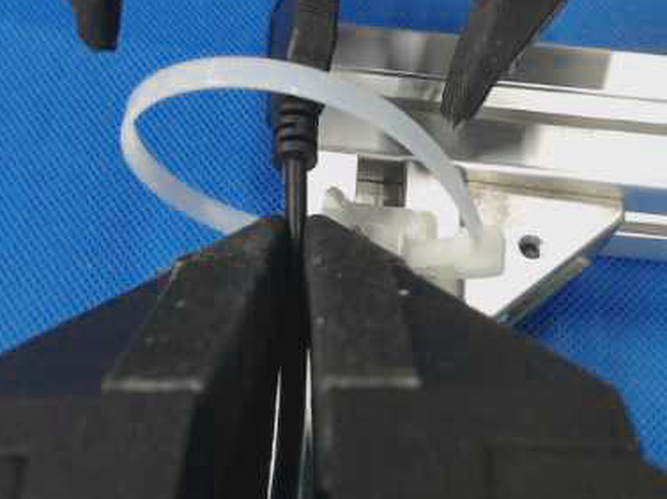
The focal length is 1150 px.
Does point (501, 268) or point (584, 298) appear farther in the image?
point (584, 298)

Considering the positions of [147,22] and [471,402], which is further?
[147,22]

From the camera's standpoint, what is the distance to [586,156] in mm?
201

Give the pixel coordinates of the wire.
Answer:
(296, 50)

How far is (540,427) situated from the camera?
83 millimetres

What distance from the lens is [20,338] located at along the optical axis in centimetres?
20.9

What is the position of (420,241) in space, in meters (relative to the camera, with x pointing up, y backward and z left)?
(0.001, -0.183, -0.014)

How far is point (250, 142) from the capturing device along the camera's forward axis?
0.23 metres

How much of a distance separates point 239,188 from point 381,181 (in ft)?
0.12

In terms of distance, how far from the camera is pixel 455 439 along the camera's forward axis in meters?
0.08

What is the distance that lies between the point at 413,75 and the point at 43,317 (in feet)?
0.27

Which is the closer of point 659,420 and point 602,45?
point 659,420

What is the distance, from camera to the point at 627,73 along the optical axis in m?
0.21

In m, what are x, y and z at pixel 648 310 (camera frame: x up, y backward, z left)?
(-0.012, -0.222, -0.060)

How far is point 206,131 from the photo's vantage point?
23.2 cm

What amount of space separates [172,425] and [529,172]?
0.13 metres

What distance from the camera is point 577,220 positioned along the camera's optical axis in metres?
0.20
